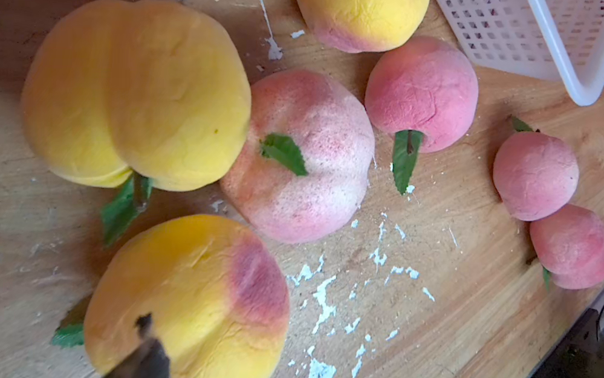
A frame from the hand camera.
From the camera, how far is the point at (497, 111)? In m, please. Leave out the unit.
0.376

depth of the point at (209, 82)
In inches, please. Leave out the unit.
6.0

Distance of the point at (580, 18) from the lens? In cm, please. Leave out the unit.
31.5

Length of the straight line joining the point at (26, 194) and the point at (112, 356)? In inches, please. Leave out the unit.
3.0

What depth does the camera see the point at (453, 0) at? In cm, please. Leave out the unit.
28.9

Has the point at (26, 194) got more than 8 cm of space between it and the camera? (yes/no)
yes

